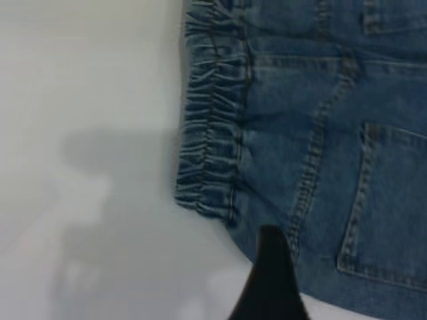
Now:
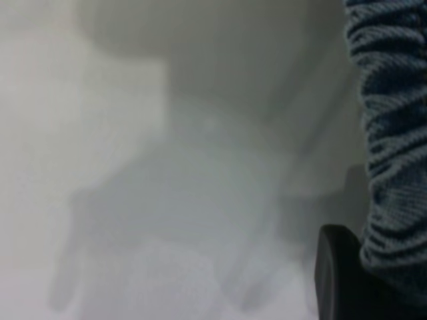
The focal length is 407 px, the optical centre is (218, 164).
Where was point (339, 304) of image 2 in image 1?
on the gripper
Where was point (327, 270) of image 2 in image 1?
on the gripper
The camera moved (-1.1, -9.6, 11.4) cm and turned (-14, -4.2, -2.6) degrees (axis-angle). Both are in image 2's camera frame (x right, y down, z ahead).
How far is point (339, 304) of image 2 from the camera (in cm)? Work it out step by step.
Match in image 1: it moves with the camera, so can't triangulate
Depth by eye ≈ 8.4 cm
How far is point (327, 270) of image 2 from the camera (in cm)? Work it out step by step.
Match in image 1: it moves with the camera, so can't triangulate
Depth by eye ≈ 11.3 cm
